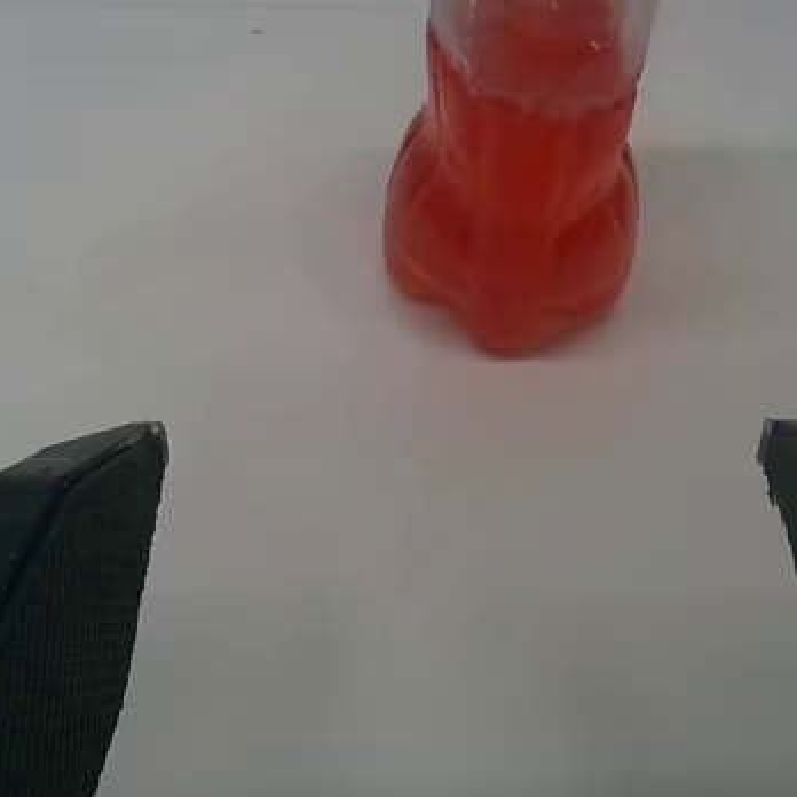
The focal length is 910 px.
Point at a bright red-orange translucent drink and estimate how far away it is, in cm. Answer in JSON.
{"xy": [514, 188], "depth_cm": 17.7}
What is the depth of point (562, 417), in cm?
19.3
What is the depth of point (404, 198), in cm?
19.9
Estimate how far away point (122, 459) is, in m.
0.090
